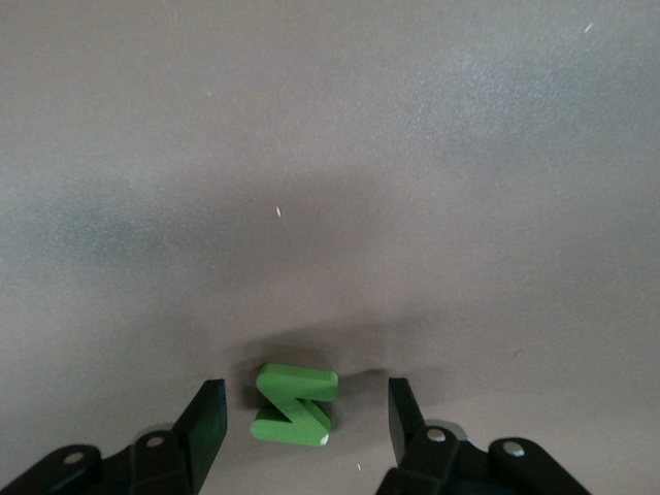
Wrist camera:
Query: Determine the left-right offset of the green zigzag letter at (293, 405) from the fingertips. Reply in plain English.
Result: 0.2 inches to the left, more or less.
